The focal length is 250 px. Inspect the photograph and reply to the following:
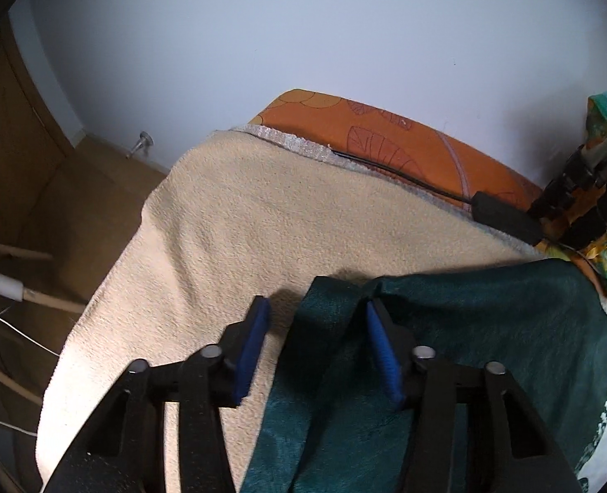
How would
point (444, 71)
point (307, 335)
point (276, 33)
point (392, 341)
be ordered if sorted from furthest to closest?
1. point (276, 33)
2. point (444, 71)
3. point (307, 335)
4. point (392, 341)

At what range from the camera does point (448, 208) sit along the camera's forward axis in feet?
0.483

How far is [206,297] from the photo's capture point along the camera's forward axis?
0.404 ft

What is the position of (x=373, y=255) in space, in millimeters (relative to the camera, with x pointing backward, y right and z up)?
(-130, 37, -5)

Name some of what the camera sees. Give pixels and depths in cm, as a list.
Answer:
- door stop (141, 144): 46.1 cm
- beige towel (250, 226): 14.0 cm
- green garment (457, 350): 10.2 cm
- orange patterned mattress (395, 144): 18.1 cm

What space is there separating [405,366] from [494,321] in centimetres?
8.1

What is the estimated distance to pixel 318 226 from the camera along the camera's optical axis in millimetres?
138

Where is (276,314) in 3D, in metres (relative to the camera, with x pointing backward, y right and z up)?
(-0.120, -0.013, -0.033)

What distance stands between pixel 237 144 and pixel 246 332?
0.450 ft

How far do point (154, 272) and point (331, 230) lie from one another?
10.7cm

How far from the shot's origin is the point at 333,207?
0.472ft

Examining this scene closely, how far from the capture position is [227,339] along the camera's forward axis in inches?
3.37

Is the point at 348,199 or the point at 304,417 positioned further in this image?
the point at 348,199

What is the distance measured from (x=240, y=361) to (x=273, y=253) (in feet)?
0.218

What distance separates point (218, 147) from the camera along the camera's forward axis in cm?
17.0

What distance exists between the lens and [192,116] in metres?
0.334

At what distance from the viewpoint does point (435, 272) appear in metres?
0.123

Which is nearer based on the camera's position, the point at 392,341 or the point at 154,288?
the point at 392,341
